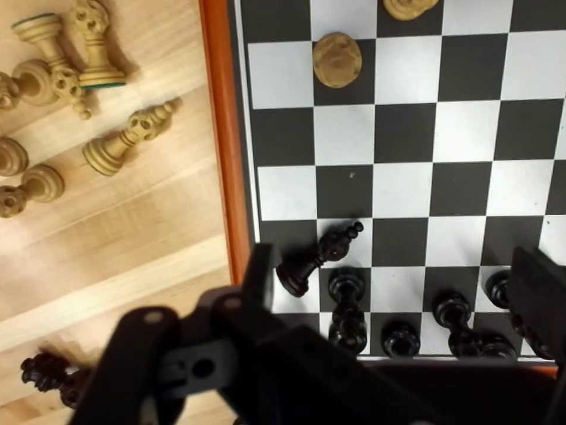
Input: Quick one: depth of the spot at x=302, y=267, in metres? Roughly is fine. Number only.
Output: 0.30
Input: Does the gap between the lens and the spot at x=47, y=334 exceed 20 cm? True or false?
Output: True
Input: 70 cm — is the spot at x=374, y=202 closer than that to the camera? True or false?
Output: True
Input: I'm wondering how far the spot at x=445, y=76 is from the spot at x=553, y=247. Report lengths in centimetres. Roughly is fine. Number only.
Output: 14
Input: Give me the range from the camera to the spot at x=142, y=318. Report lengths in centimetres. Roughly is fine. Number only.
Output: 11
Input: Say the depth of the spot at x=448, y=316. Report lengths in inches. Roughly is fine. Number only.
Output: 12
